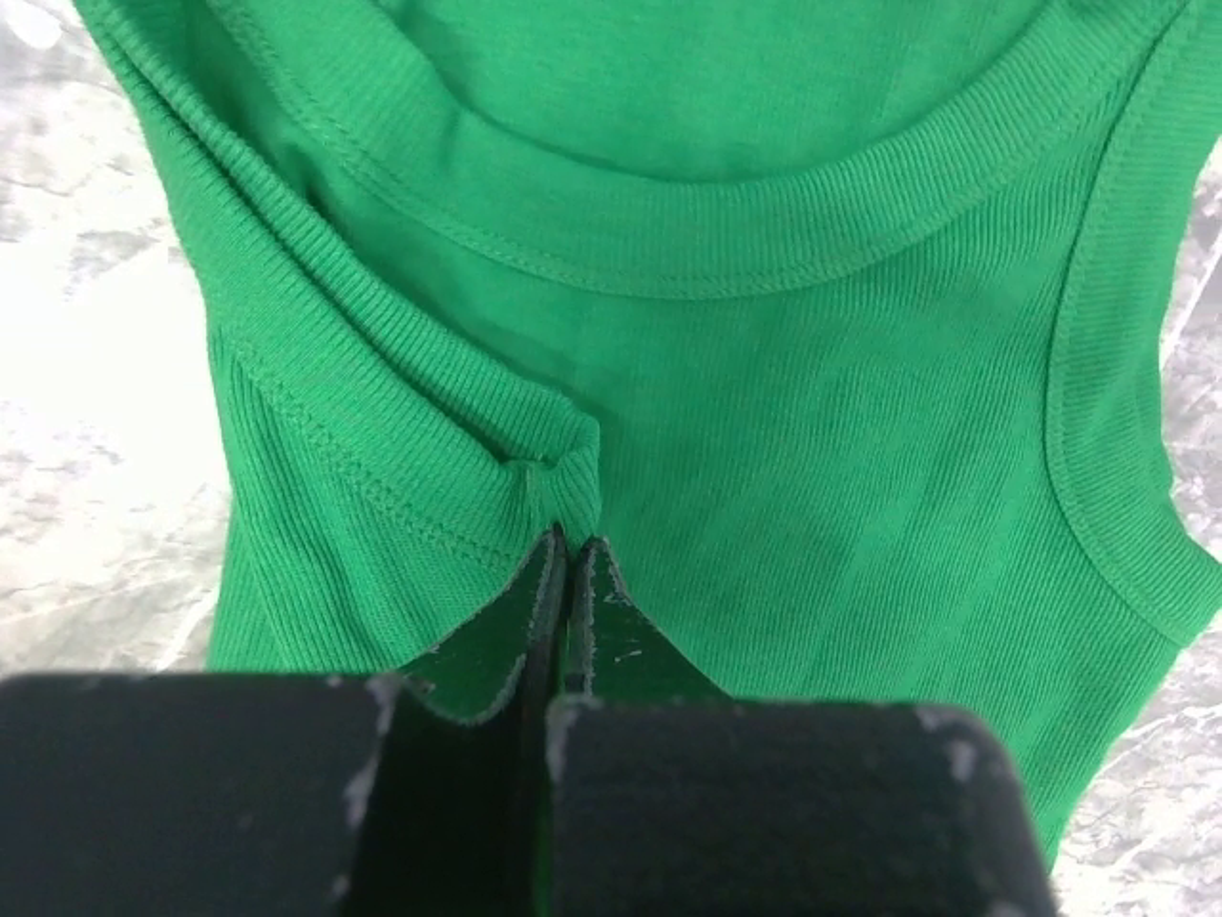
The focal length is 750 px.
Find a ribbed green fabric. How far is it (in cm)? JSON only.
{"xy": [774, 295], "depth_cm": 16.5}
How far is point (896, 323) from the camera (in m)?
0.173
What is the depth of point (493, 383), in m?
0.159
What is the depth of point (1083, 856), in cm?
25.8
